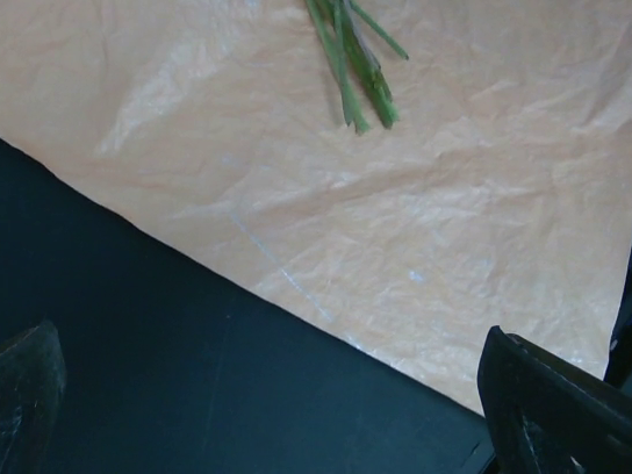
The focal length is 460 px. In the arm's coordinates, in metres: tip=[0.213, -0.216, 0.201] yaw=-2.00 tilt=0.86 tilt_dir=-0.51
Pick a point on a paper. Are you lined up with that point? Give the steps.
Paper: at (141, 50)
Where the gripper would land if lowered straight down: (247, 384)
Gap right in the picture ~ -0.084 m
Gap up in the picture ~ 0.225 m
Picture right, in the arm's axes = (cos(yaw), sin(yaw)) = (cos(-2.00), sin(-2.00)) = (-0.416, -0.909)
Picture up, in the arm's axes = (-sin(yaw), cos(yaw)) = (0.909, -0.416)
Move = gap right * picture right + gap up * picture up = -0.084 * (-0.416, -0.909) + 0.225 * (0.909, -0.416) = (0.239, -0.017) m
Target = tip + move = (0.213, -0.216) + (0.239, -0.017) = (0.452, -0.233) m
Length of the move = sqrt(0.239**2 + (-0.017)**2) = 0.240 m
Lined up (within 0.02 m)? 0.240 >= 0.02, so no
